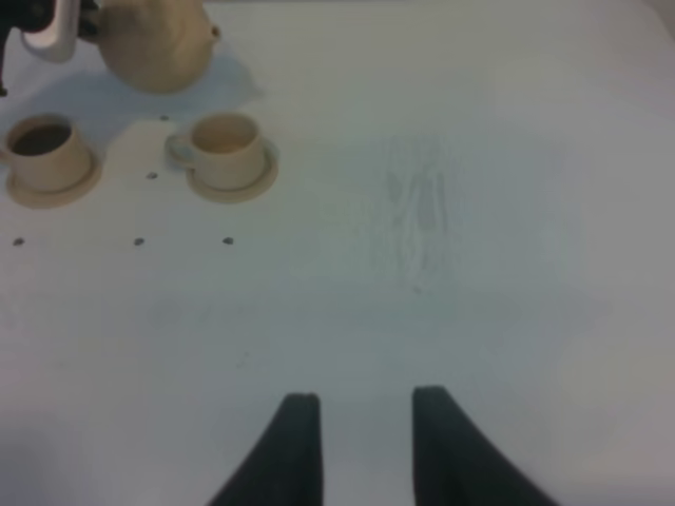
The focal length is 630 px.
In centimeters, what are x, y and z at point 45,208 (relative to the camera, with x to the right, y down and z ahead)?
(-22.7, -3.9, 50.2)

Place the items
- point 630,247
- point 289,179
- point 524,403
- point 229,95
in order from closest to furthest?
1. point 524,403
2. point 630,247
3. point 289,179
4. point 229,95

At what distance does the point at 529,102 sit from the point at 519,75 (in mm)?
43

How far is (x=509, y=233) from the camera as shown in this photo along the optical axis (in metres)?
0.468

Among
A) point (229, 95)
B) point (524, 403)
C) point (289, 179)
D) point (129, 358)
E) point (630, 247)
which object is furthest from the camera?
point (229, 95)

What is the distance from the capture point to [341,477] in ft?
1.164

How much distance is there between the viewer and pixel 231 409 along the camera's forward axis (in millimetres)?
385

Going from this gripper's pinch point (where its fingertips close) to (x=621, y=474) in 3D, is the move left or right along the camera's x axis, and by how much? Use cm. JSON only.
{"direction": "right", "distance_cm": 4.3}

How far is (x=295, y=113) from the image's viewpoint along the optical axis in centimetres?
57.3

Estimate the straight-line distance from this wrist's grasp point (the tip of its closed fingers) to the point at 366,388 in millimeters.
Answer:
275

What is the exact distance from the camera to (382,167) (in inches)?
20.53

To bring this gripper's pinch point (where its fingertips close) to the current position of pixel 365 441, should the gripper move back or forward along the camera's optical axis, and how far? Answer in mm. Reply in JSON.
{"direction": "forward", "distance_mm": 248}

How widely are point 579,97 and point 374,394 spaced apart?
1.144ft

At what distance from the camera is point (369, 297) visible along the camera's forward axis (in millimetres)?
435

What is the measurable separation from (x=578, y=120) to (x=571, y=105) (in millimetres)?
21

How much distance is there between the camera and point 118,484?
107 mm

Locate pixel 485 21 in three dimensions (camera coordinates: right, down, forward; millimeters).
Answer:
(155, -243, 659)

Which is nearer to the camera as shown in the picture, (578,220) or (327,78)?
(578,220)

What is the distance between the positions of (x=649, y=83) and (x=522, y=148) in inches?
5.95

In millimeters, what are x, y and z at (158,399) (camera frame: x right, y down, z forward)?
(-108, 86, 391)

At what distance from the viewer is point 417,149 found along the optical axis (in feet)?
1.752

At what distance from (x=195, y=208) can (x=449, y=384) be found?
0.788 feet

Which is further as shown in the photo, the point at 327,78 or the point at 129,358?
the point at 327,78

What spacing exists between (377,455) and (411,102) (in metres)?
0.335

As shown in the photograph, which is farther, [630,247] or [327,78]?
[327,78]

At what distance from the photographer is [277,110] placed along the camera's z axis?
0.576 m

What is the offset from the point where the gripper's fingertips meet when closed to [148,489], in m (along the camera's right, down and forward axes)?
(-0.107, 0.096, 0.232)
